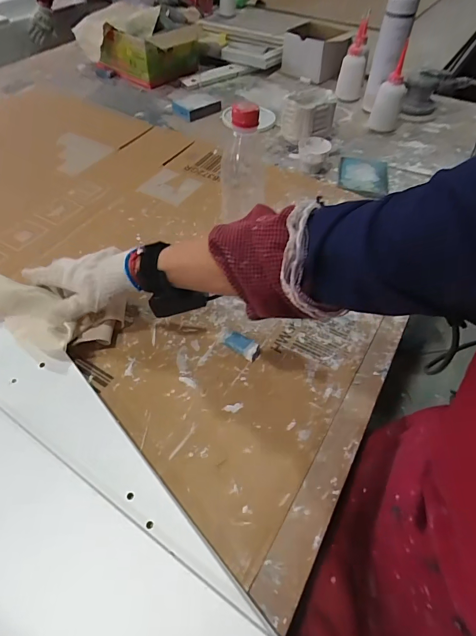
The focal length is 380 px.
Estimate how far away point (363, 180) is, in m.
0.768
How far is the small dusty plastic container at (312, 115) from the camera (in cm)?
82.8
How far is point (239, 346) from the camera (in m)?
0.479
